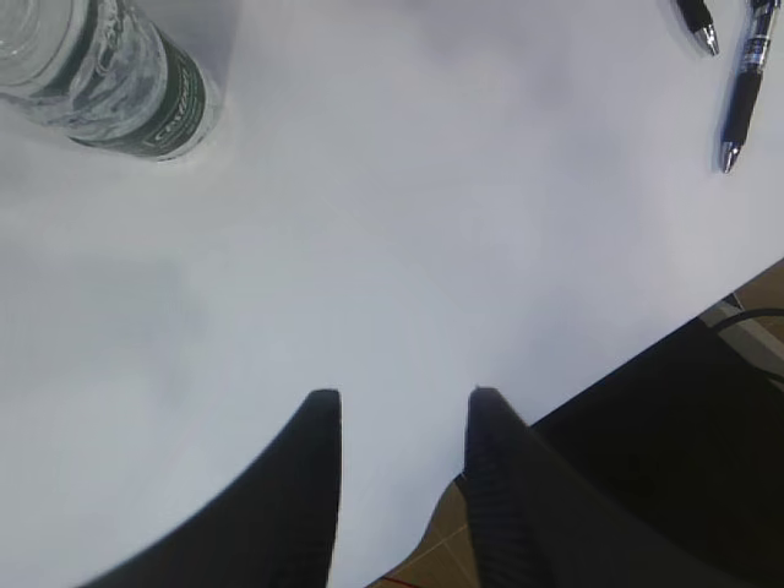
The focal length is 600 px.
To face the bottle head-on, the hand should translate 4.3 in to the left and 2.5 in up.
